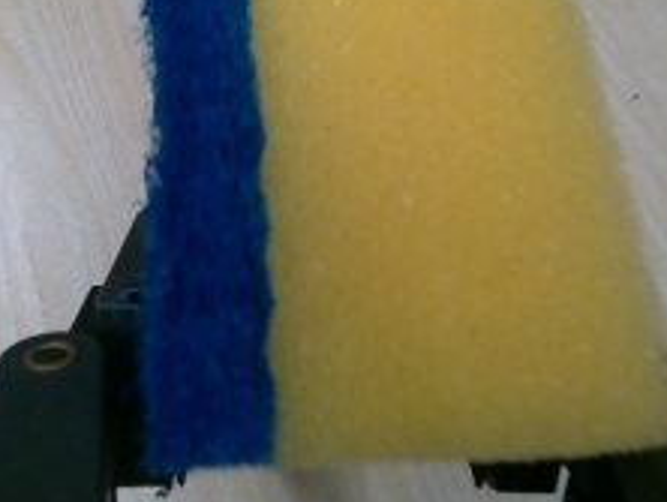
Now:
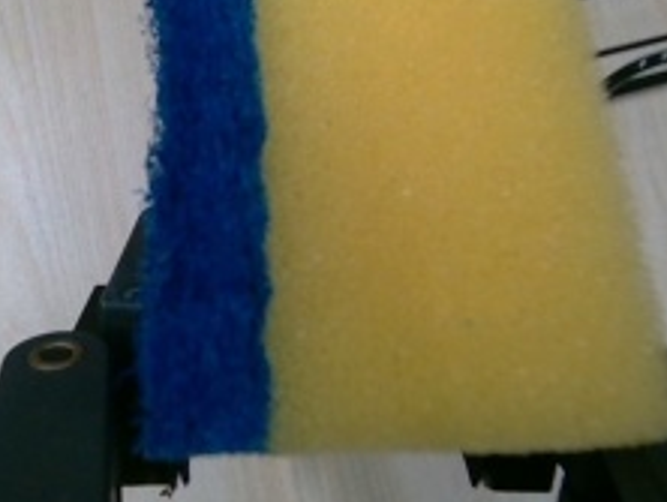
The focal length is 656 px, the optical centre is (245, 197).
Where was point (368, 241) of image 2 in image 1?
moved
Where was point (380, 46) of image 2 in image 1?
moved
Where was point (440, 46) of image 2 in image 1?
moved
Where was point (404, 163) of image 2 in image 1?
moved
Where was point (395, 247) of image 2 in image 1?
moved
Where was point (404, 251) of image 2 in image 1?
moved
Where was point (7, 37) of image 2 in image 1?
out of view
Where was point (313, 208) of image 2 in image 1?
moved
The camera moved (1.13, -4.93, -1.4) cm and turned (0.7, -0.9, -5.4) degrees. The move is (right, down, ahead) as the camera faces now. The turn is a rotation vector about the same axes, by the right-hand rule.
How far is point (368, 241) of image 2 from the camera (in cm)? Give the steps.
Same point in image 1: it moved, so can't triangulate
Depth by eye ≈ 6.2 cm
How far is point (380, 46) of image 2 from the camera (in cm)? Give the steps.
Same point in image 1: it moved, so can't triangulate
Depth by eye ≈ 6.6 cm
